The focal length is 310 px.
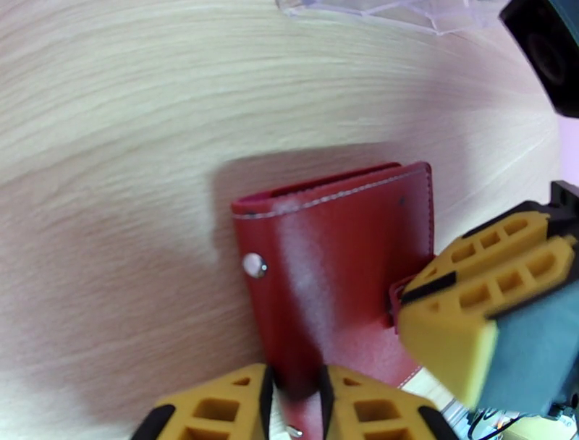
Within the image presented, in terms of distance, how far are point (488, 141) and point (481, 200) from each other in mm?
40

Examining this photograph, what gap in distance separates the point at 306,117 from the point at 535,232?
0.086 m

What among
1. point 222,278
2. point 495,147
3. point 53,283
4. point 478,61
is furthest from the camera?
point 495,147

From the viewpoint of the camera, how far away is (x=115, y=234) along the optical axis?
0.069m

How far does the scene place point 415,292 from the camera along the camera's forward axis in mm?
96

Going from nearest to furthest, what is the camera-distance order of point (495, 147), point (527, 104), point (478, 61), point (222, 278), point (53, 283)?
point (53, 283)
point (222, 278)
point (478, 61)
point (495, 147)
point (527, 104)

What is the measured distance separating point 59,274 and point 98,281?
0.47 inches

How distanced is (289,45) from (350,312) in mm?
87

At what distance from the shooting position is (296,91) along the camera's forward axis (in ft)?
0.287

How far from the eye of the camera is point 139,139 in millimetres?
68

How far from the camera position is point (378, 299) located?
100 mm

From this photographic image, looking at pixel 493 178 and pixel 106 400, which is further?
pixel 493 178

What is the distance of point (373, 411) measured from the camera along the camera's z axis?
71 mm

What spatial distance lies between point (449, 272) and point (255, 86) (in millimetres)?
85

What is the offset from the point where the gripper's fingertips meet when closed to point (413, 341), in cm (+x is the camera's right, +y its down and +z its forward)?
(3.9, -1.0, 0.0)

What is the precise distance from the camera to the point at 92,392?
0.068 metres

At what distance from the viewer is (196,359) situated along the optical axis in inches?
3.36

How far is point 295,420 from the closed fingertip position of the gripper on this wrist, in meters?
0.023

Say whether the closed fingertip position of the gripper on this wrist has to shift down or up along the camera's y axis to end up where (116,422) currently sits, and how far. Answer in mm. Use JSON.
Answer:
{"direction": "down", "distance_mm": 19}

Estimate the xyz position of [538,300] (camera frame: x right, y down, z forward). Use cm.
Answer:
(6.2, 1.9, 5.4)

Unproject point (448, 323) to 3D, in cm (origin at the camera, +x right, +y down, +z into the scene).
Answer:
(4.4, 2.7, 7.3)

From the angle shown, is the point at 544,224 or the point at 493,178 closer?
the point at 544,224

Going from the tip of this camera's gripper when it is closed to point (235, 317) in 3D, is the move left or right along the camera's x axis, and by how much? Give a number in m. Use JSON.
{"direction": "left", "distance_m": 0.020}

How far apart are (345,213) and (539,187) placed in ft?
1.064

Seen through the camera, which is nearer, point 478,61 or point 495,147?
point 478,61

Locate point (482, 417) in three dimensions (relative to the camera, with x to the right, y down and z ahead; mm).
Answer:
(247, 247, 265)

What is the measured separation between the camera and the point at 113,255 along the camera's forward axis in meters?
0.069
